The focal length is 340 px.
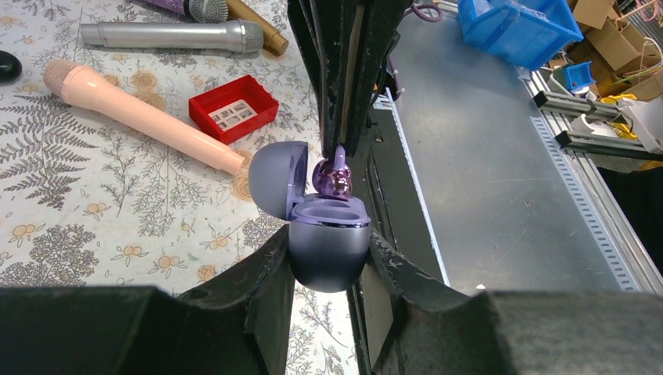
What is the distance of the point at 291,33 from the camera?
0.59m

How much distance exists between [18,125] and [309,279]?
437 mm

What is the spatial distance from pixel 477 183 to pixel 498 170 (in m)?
0.07

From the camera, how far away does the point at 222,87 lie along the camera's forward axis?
1.457 ft

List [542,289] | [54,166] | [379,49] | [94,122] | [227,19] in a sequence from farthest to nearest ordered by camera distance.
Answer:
[227,19] → [542,289] → [94,122] → [54,166] → [379,49]

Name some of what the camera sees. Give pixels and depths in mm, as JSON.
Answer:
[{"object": "glossy purple earbud", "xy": [333, 178], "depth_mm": 136}, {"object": "metal ledge", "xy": [485, 155], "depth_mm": 594}]

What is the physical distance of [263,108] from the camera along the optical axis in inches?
18.62

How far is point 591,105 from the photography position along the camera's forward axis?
77.5 cm

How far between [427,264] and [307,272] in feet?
1.21

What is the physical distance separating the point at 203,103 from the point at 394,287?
0.42m

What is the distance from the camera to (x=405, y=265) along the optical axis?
9.7 centimetres

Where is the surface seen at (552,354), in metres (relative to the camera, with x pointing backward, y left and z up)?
(-0.030, -0.020, -0.015)

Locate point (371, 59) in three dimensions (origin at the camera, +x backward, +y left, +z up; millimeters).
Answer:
(-122, -14, 48)

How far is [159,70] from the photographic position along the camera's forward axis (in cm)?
46.2

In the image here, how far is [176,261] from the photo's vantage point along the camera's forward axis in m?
0.35

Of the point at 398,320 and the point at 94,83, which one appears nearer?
the point at 398,320

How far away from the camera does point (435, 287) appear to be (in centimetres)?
7.9

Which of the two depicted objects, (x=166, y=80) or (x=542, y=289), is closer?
(x=166, y=80)
